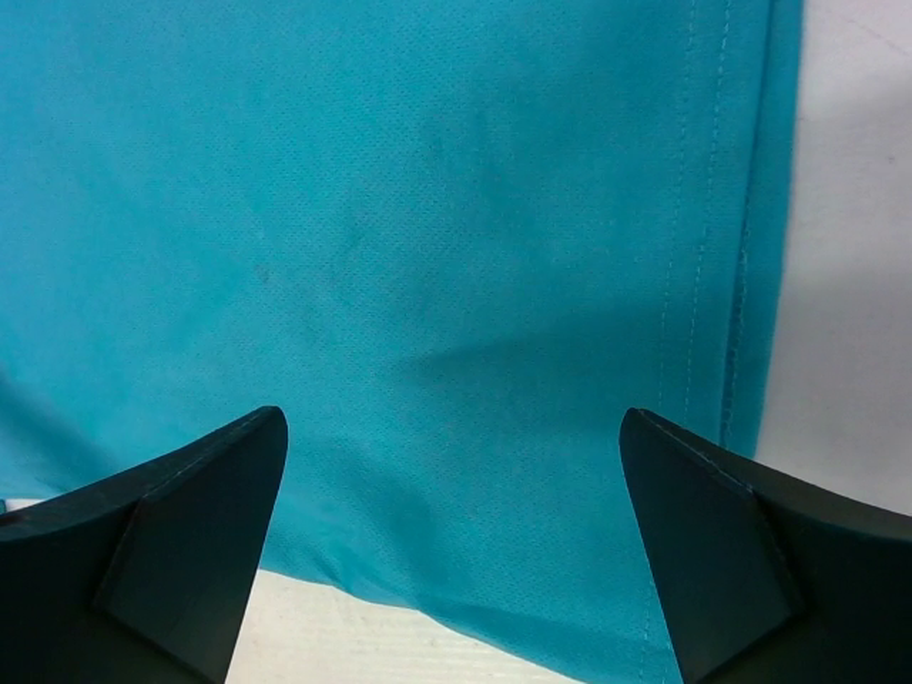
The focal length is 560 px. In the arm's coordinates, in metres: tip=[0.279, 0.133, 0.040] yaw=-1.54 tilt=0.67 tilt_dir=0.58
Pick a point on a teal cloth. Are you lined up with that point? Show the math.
Teal cloth: at (458, 231)
Where the gripper would land, going straight down: (482, 370)
Offset right in the image ≈ -0.009 m
Offset up in the image ≈ 0.043 m
Image right, in the arm's axes = (cos(yaw), sin(yaw)) = (cos(-1.54), sin(-1.54)) = (0.031, -1.000)
Image up, in the arm's axes = (-sin(yaw), cos(yaw)) = (1.000, 0.031)
Move = offset right * image right + offset up * image up = -0.009 * (0.031, -1.000) + 0.043 * (1.000, 0.031) = (0.043, 0.010) m
Goal = tip + move = (0.279, 0.133) + (0.043, 0.010) = (0.322, 0.143) m
Length of the move = sqrt(0.043^2 + 0.010^2) = 0.044 m
Lined up (within 0.02 m)? 0.044 >= 0.02, so no
